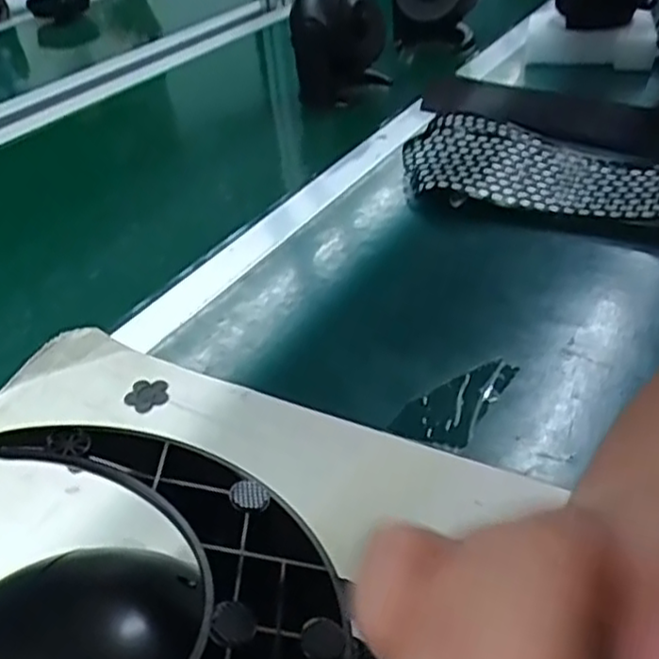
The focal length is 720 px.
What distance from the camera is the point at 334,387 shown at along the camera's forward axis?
1.436 ft

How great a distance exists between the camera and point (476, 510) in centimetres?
35.9

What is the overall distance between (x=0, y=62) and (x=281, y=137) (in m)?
0.788

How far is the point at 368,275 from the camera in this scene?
525mm

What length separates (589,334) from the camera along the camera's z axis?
0.459 meters

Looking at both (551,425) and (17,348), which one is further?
(17,348)

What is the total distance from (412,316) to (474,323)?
0.045 metres

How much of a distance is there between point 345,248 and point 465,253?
0.092 meters

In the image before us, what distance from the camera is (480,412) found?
41.1 centimetres

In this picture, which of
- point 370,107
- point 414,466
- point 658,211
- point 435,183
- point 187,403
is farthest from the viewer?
point 370,107

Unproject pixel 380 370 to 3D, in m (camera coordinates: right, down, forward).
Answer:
(0.032, 0.025, 0.450)

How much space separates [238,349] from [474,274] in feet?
0.596

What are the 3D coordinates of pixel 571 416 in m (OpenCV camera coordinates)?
(0.135, 0.048, 0.402)

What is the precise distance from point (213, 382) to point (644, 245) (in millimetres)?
332

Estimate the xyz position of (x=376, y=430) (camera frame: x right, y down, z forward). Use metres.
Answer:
(0.026, 0.056, 0.402)

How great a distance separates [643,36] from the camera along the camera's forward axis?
0.807 meters

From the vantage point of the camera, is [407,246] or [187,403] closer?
[187,403]

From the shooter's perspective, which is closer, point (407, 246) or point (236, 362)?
point (236, 362)

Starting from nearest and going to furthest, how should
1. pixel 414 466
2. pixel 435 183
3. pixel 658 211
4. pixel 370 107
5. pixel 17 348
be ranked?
1. pixel 414 466
2. pixel 17 348
3. pixel 658 211
4. pixel 435 183
5. pixel 370 107

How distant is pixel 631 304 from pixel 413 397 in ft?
0.573

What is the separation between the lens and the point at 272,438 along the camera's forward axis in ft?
1.322

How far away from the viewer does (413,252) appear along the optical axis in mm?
551

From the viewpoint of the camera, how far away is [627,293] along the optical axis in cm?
50.2
